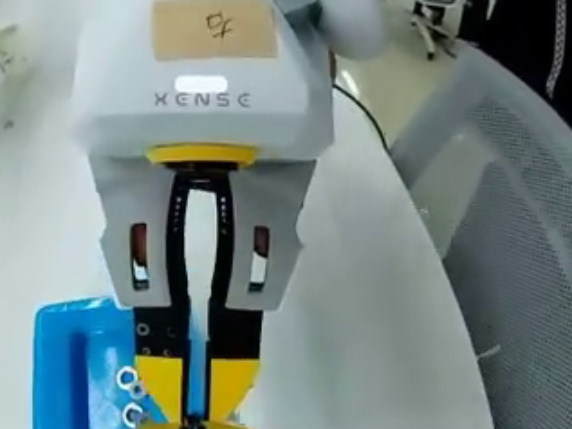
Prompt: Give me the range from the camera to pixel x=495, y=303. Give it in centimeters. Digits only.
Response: 36.7

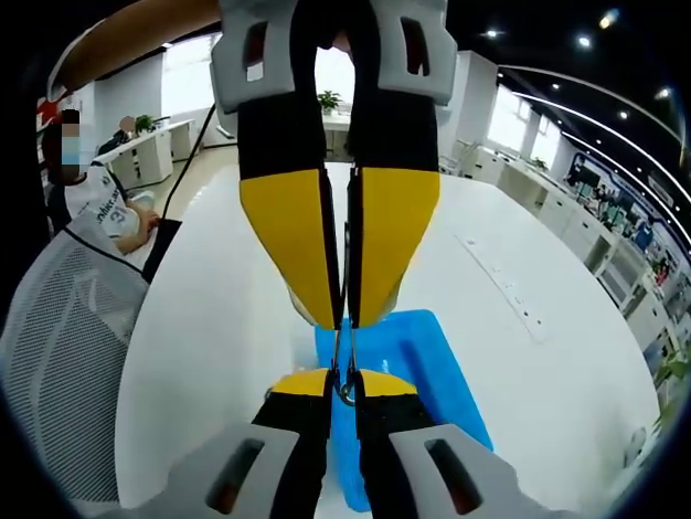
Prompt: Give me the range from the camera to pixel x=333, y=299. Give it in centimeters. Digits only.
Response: 6.7

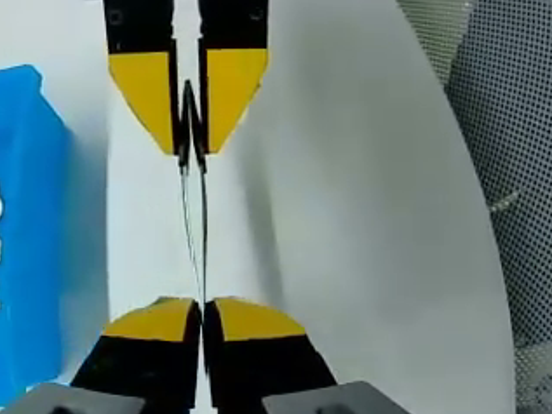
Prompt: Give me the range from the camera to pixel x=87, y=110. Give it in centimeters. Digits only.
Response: 20.0

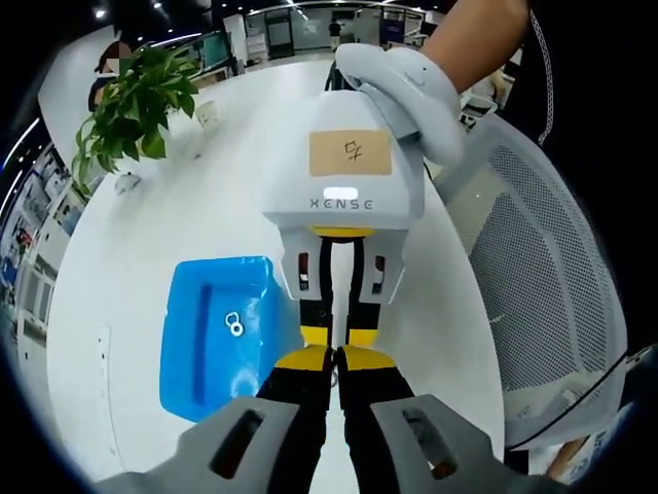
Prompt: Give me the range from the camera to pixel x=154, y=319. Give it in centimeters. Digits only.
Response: 21.8

